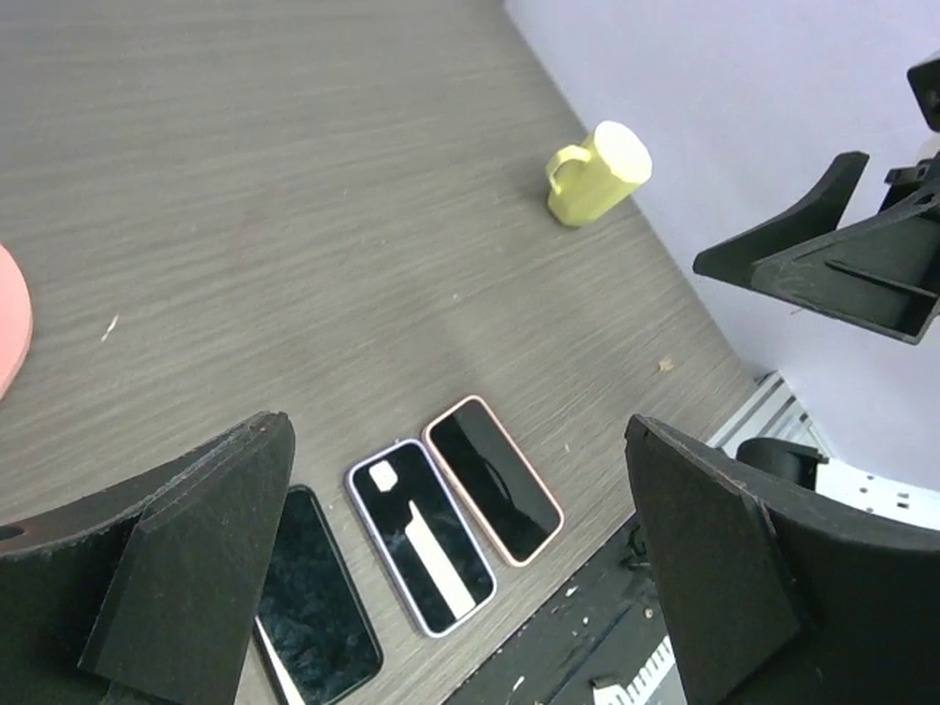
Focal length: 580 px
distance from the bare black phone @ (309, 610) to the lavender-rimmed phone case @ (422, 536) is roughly 103 mm
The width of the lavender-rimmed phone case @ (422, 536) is 75 mm.
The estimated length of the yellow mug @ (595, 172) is 128 mm.
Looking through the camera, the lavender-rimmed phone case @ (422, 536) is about 471 mm away.
